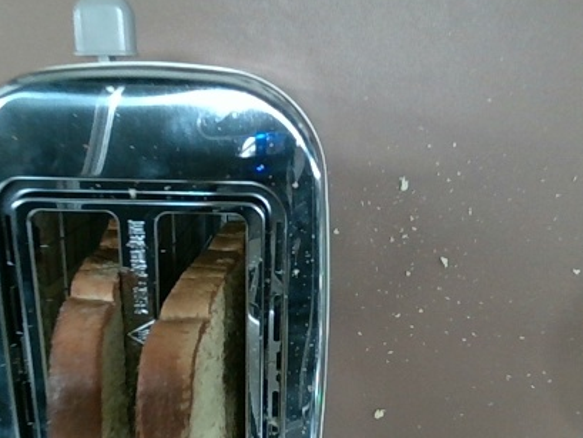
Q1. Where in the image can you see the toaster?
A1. (141, 301)

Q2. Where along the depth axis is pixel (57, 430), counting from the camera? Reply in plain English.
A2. I'd say 7.0 inches.

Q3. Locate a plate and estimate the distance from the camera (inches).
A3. I can't answer that: there isn't a plate in the photo.

